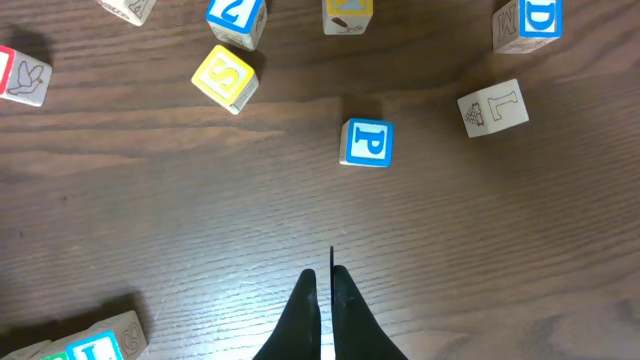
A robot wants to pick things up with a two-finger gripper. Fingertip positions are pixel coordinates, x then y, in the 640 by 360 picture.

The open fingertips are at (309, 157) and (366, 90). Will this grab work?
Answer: No

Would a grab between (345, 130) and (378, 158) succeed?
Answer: No

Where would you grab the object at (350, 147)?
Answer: [[325, 143], [397, 148]]

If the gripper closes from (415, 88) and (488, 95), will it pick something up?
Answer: No

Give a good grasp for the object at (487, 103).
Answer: [[435, 131], [529, 94]]

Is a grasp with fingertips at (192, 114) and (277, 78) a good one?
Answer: Yes

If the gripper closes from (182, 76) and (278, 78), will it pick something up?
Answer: Yes

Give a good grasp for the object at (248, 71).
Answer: [[182, 58], [273, 118]]

